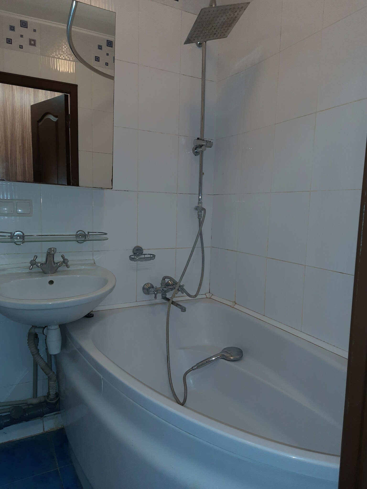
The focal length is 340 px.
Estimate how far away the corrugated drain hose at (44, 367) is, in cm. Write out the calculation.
Edges: (30, 327), (55, 402)
Real size ~ 38.0 cm
Apparent size = sqrt((55 - 30)**2 + (402 - 327)**2) = 79 px
Depth = focal length * real size / apparent size = 340 * 38.0 / 79 = 163.5 cm
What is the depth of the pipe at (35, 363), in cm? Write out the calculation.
Edges: (36, 335), (34, 398)
Real size ~ 31.7 cm
Apparent size = sqrt((36 - 34)**2 + (398 - 335)**2) = 63 px
Depth = focal length * real size / apparent size = 340 * 31.7 / 63 = 171.1 cm
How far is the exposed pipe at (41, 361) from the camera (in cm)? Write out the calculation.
Edges: (31, 327), (56, 401)
Real size ~ 38.0 cm
Apparent size = sqrt((56 - 31)**2 + (401 - 327)**2) = 78 px
Depth = focal length * real size / apparent size = 340 * 38.0 / 78 = 165.6 cm
